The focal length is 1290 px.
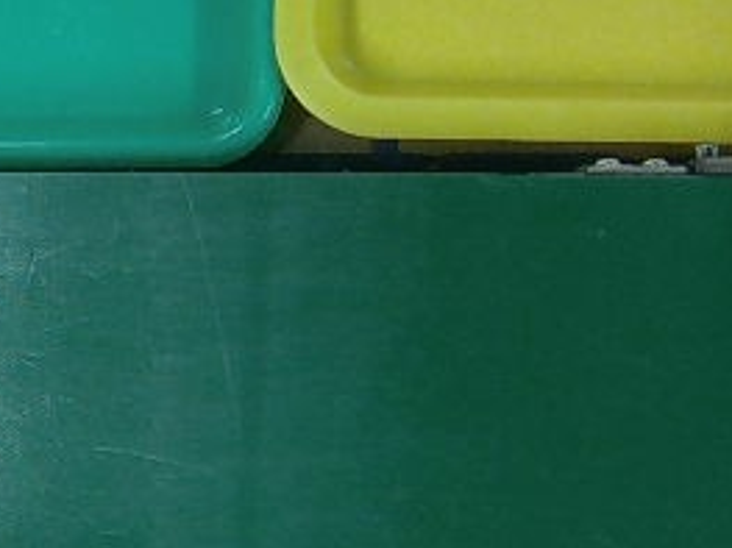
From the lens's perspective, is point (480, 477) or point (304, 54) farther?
point (304, 54)

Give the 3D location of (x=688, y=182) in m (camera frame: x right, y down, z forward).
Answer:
(0.101, -0.028, 0.427)

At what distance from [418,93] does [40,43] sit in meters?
0.14

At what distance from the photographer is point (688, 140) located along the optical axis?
1.533 ft

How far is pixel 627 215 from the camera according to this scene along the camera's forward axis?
42.6 cm

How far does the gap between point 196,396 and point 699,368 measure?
0.16 metres

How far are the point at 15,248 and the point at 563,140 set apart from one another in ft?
0.63

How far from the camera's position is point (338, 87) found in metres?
0.46

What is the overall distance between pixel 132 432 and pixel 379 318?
90 millimetres

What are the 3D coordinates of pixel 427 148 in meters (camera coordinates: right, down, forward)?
(0.022, -0.046, 0.492)

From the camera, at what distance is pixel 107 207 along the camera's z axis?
0.42m

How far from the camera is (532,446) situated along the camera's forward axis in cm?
42.5

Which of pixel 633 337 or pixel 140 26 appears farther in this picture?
pixel 140 26

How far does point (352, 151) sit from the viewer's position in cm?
49.3

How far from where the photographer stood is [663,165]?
1.415ft

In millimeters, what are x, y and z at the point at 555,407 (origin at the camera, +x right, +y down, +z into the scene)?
(61, 44, 426)

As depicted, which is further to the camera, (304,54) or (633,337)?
(304,54)

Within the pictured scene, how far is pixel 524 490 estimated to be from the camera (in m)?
0.42

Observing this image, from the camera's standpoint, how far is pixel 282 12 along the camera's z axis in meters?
0.46

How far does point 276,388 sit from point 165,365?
3.7cm

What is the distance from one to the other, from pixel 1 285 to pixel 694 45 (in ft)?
0.86
